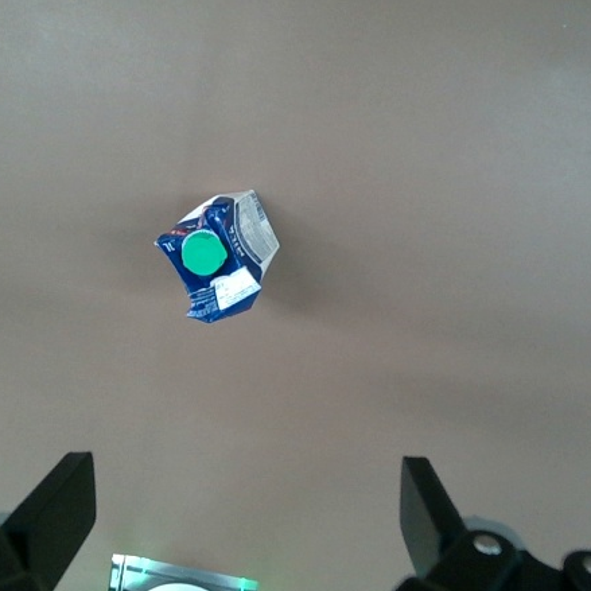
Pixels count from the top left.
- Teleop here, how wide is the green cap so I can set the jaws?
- 1.3 inches
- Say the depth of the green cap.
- 15.3 inches
